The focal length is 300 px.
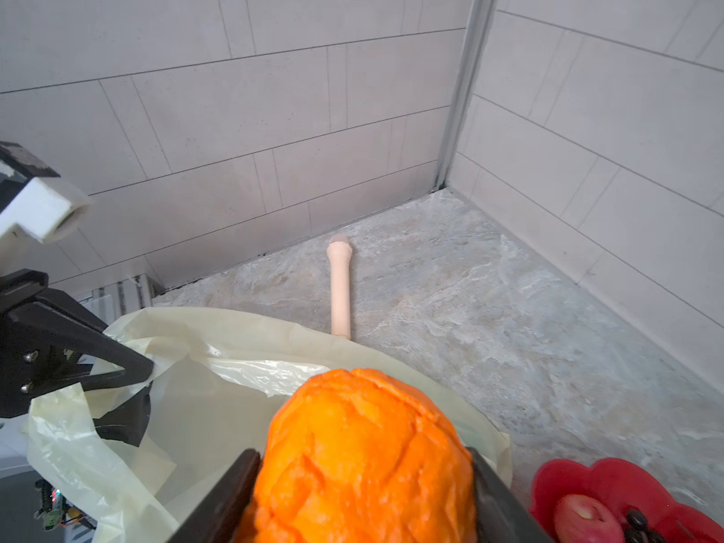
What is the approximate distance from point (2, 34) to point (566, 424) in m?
0.812

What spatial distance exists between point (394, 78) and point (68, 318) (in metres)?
0.605

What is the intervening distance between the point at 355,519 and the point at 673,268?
2.076ft

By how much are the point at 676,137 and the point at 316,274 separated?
22.28 inches

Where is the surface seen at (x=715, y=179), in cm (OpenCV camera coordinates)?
(45.8, -11.0, 41.2)

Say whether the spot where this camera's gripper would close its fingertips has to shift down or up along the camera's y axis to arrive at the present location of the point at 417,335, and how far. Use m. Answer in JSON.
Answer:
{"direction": "down", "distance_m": 0.048}

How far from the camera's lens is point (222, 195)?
1.866 feet

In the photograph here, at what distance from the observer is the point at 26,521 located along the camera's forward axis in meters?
0.330

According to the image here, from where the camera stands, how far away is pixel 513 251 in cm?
65.6

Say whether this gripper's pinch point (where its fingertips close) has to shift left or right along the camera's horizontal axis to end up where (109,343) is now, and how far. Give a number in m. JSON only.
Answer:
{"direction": "left", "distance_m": 0.168}

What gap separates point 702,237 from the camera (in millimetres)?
438

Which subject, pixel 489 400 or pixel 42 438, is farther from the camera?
pixel 489 400

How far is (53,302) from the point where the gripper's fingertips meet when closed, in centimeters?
22.8

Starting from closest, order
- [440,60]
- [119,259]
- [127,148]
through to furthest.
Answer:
1. [127,148]
2. [119,259]
3. [440,60]

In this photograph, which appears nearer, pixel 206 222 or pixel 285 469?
pixel 285 469

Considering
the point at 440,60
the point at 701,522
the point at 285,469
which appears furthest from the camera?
the point at 440,60

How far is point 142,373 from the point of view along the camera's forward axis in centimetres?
21.7

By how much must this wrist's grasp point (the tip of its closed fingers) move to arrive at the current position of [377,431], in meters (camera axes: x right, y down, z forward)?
(0.005, -0.018, -0.020)

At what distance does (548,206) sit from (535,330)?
231mm

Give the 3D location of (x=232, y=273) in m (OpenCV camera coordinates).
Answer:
(-0.254, 0.006, 0.589)

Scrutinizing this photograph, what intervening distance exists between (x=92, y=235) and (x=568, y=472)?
0.755 m

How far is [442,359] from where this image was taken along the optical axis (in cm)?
49.0

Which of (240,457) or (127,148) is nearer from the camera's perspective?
(240,457)

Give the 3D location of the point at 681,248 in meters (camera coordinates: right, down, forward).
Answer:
(0.468, -0.031, 0.459)

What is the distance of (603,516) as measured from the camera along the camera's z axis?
1.031 feet

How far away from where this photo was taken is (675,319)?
1.617 ft

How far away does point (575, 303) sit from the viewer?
57.1 centimetres
